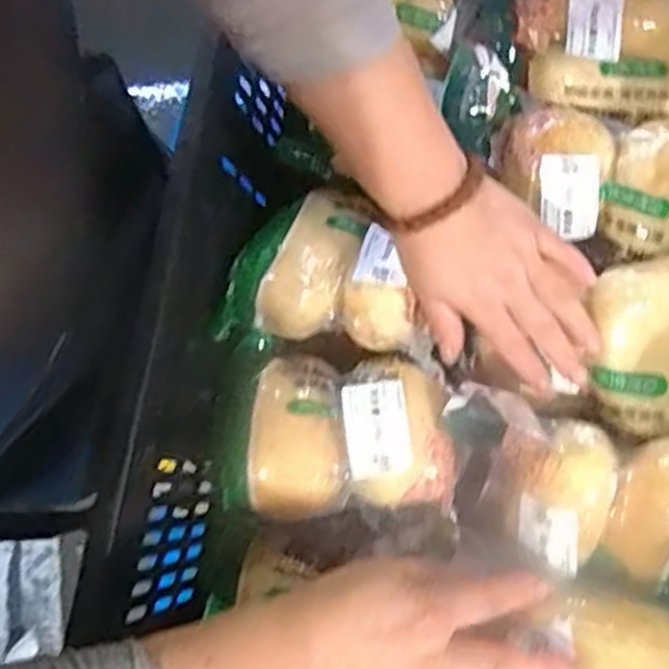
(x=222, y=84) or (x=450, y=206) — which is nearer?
(x=450, y=206)

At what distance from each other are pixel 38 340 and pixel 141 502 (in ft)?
0.40

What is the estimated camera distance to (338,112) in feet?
1.44

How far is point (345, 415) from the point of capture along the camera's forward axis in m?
0.53

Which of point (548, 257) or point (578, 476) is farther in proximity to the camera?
point (548, 257)

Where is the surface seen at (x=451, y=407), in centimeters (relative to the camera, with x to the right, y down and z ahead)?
(8.0, 4.8, 51.4)

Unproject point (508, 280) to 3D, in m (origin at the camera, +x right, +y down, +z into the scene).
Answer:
(0.112, -0.034, 0.481)

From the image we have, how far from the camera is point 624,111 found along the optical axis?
0.55m

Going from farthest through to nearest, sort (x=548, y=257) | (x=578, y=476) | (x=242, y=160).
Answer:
(x=242, y=160), (x=548, y=257), (x=578, y=476)

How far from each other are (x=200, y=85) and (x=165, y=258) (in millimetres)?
117

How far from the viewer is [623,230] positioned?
0.52 meters

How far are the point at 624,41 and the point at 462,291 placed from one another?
0.25 metres

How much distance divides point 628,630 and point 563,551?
0.06 metres

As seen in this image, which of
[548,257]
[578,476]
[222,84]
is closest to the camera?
[578,476]

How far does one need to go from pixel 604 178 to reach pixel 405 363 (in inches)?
7.55

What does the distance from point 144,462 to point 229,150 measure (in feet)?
0.75

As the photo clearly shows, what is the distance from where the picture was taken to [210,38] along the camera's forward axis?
20.23 inches

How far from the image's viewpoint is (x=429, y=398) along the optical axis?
1.716 ft

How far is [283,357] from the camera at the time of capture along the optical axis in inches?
23.04

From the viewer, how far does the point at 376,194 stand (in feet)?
1.54

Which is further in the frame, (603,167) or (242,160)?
(242,160)

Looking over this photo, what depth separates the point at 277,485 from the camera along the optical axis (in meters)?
0.52

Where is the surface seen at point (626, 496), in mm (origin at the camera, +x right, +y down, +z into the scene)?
(176, 98, 452)
